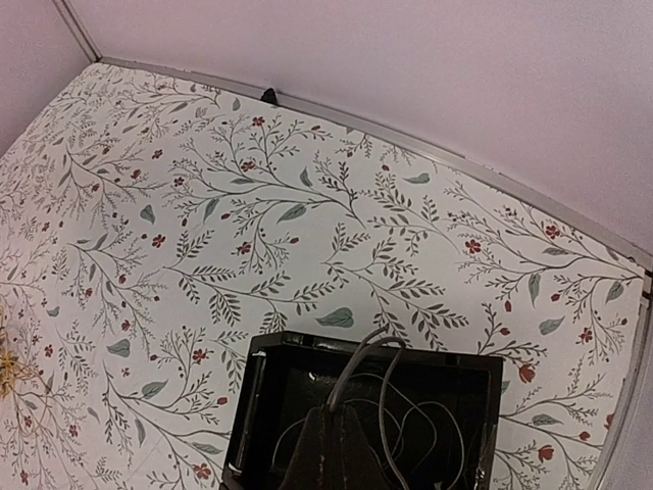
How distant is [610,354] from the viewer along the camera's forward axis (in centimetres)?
23.8

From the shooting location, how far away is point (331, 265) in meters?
0.318

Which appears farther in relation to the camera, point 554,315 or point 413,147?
point 413,147

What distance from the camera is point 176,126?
1.463 feet

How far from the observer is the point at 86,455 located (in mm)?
251

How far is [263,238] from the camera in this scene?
13.42 inches

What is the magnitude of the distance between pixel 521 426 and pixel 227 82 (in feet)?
1.869

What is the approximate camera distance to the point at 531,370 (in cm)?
24.9

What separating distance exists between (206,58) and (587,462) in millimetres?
698

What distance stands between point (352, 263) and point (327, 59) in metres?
0.238

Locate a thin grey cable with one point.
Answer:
(354, 359)

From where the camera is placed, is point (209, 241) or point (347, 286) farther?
point (209, 241)

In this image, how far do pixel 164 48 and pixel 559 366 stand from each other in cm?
72.6

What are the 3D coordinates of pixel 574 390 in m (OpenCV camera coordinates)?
(0.216, 0.129, 0.232)

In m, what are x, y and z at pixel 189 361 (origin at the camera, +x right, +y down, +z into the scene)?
(-0.127, 0.109, 0.290)

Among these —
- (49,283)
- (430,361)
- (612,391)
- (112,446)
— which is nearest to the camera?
(430,361)

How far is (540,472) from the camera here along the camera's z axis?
0.678 ft

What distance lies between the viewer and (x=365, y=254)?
319mm
